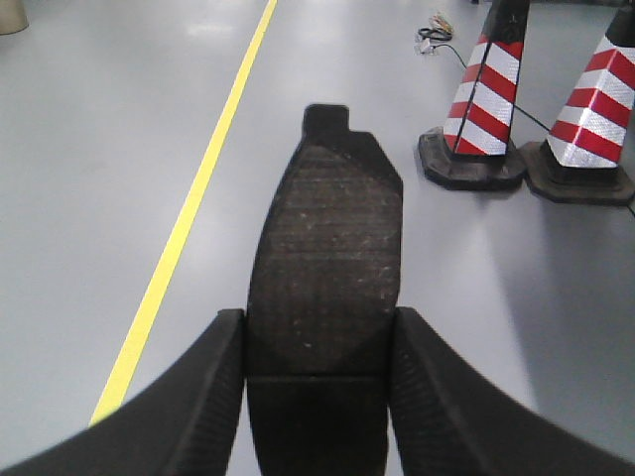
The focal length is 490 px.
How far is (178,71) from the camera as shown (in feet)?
8.160

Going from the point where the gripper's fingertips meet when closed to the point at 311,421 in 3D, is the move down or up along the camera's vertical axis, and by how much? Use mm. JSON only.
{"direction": "down", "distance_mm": 39}

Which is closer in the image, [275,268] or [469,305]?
[275,268]

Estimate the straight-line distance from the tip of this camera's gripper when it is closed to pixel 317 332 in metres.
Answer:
0.026

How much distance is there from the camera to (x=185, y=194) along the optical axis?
1.735m

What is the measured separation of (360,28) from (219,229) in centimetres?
192.6

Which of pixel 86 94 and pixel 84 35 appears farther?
pixel 84 35

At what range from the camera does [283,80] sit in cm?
243.6

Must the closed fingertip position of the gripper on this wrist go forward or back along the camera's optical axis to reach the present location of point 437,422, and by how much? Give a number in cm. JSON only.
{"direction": "back", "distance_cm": 3.6}

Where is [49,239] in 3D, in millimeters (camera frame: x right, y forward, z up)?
(-847, 1558, -56)

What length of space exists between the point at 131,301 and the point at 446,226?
39.96 inches

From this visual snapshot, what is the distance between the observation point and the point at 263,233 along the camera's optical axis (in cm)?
15.8

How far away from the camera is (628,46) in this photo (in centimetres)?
151.4

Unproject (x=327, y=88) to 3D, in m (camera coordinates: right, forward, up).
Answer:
(0.054, 2.382, 0.650)

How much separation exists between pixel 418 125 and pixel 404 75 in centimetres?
49.0

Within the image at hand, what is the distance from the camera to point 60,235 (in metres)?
1.570

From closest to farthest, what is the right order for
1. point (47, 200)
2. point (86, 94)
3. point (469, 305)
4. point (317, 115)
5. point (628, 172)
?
1. point (317, 115)
2. point (469, 305)
3. point (47, 200)
4. point (628, 172)
5. point (86, 94)

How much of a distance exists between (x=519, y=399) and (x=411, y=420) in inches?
49.04

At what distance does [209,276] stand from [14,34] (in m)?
2.376

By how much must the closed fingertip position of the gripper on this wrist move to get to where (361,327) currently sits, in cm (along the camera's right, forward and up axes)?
(1.3, 1.9, 0.0)

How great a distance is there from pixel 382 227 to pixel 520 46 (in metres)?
1.645

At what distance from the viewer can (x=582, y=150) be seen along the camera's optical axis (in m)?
1.713

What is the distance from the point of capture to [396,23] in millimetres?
3056

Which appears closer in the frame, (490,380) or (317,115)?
(317,115)

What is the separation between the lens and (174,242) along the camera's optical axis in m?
1.552

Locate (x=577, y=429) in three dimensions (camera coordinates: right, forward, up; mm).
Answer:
(600, 1130, -479)

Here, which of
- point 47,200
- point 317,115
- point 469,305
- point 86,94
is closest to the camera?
point 317,115
